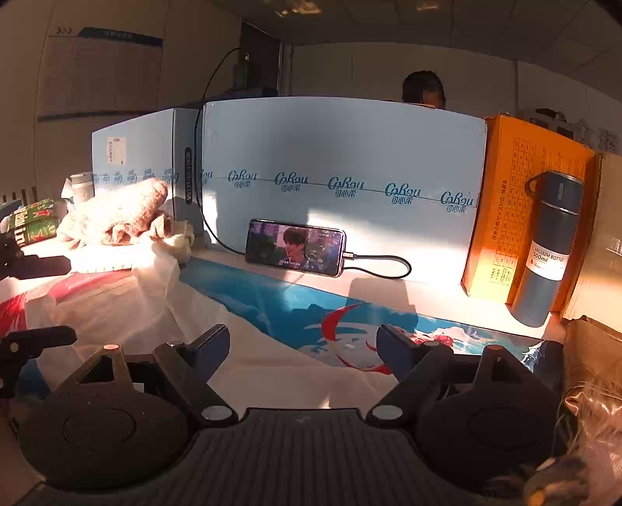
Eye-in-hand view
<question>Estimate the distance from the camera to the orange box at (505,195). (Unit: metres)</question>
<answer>0.339 meters.</answer>
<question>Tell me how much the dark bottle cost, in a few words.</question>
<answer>Can't tell from the photo.</answer>
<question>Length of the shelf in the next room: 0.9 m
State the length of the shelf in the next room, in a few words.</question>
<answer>0.9 m</answer>
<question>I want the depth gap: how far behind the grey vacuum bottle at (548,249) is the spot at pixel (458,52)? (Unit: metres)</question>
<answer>2.470 meters.</answer>
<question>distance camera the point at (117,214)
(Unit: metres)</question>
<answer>0.375 meters.</answer>
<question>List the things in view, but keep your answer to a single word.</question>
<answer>Boxes, phone, bottle, cloth, cable, gripper</answer>
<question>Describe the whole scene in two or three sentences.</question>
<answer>A phone showing a video leans against a large pale blue box on a cluttered table, with an orange box and a dark bottle to its right. A pinkish cloth and some pale wrapping lie on the left, over a colourful printed surface. Black gripper parts fill the bottom of the view, and the top of someone's head shows behind the boxes.</answer>
